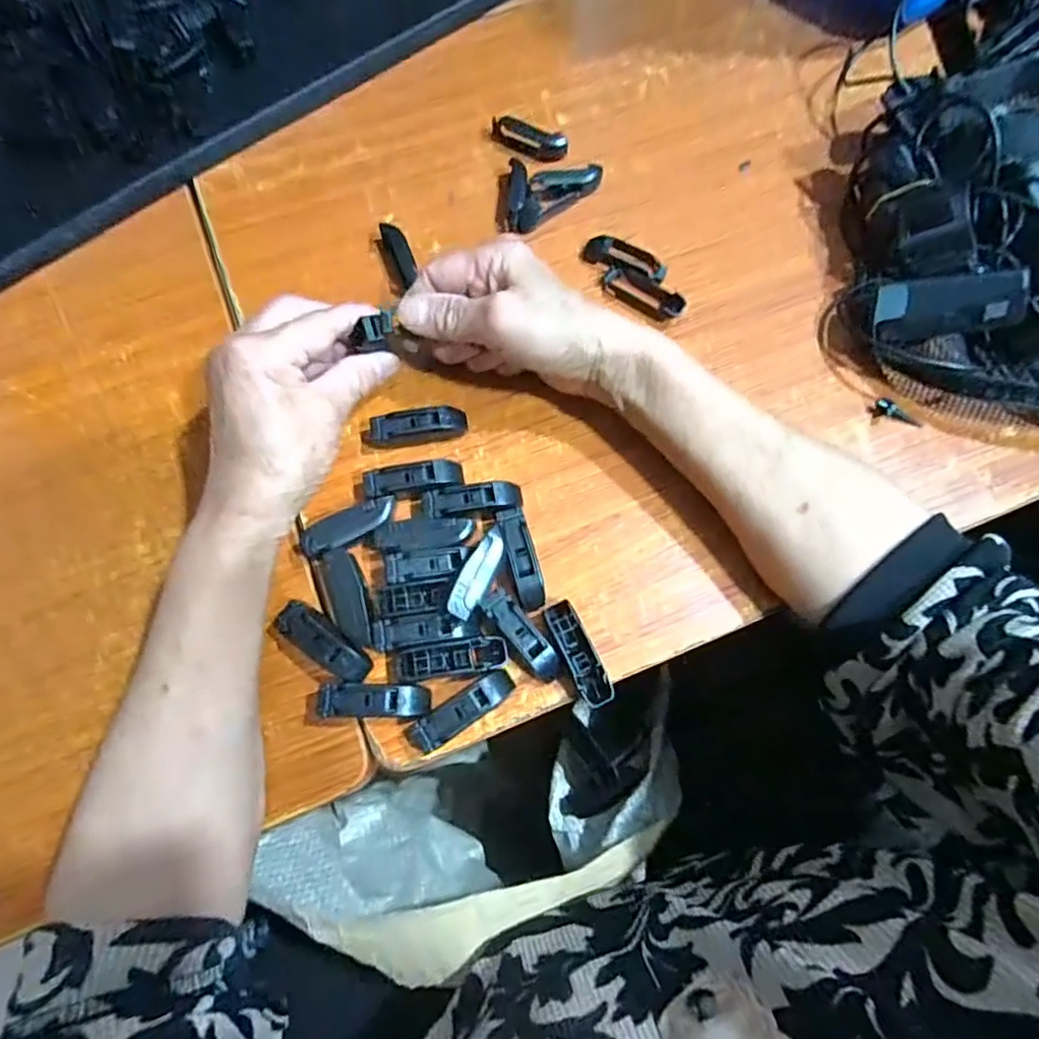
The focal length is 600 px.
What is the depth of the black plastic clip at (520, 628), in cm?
31.8
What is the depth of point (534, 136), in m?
0.42
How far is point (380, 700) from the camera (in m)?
0.30
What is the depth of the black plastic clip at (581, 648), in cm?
31.7
